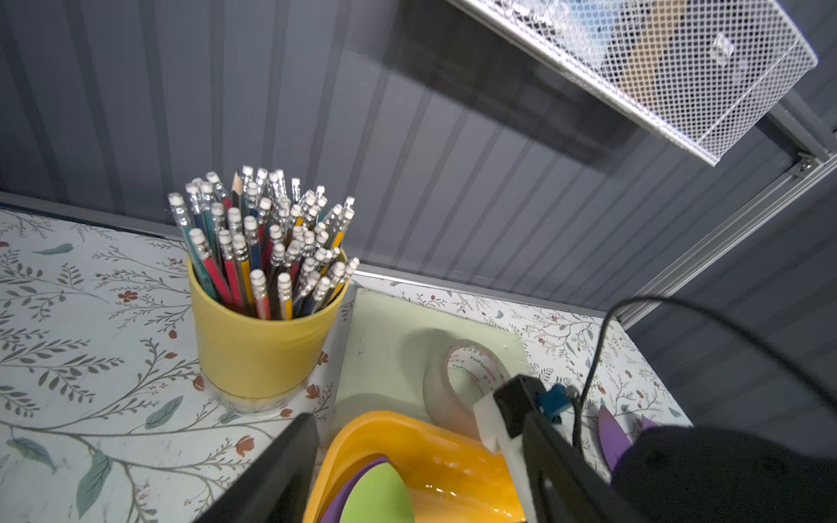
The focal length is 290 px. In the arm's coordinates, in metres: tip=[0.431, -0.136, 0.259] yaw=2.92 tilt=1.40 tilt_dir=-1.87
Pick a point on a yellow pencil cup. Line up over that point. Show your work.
Yellow pencil cup: at (257, 344)
Spot straight below the gripper: below the picture
Error right in the picture ≈ -0.073 m
Error up in the picture ≈ 0.084 m
Picture right, in the arm's axes = (cos(yaw), sin(yaw)) = (cos(2.92), sin(2.92)) = (-0.976, 0.220)
Picture up, in the arm's axes = (-sin(yaw), cos(yaw)) = (-0.220, -0.976)
Move = error right * picture right + error up * picture up = -0.073 * (-0.976, 0.220) + 0.084 * (-0.220, -0.976) = (0.053, -0.098) m
New position = tip + move = (0.431, -0.136) + (0.053, -0.098) = (0.484, -0.234) m
Length of the move = sqrt(0.053^2 + (-0.098)^2) = 0.111 m
Lined up before the move (within 0.02 m)? 0.111 >= 0.02, so no
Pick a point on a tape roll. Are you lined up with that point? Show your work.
Tape roll: at (462, 376)
Spot straight below the gripper: below the picture
Error right in the picture ≈ 0.150 m
Error up in the picture ≈ 0.168 m
Picture right, in the arm's axes = (cos(yaw), sin(yaw)) = (cos(2.92), sin(2.92)) = (-0.976, 0.220)
Picture up, in the arm's axes = (-sin(yaw), cos(yaw)) = (-0.220, -0.976)
Move = error right * picture right + error up * picture up = 0.150 * (-0.976, 0.220) + 0.168 * (-0.220, -0.976) = (-0.183, -0.131) m
New position = tip + move = (0.431, -0.136) + (-0.183, -0.131) = (0.248, -0.267) m
Length of the move = sqrt((-0.183)^2 + (-0.131)^2) = 0.225 m
Lined up (within 0.02 m)? 0.225 >= 0.02, so no
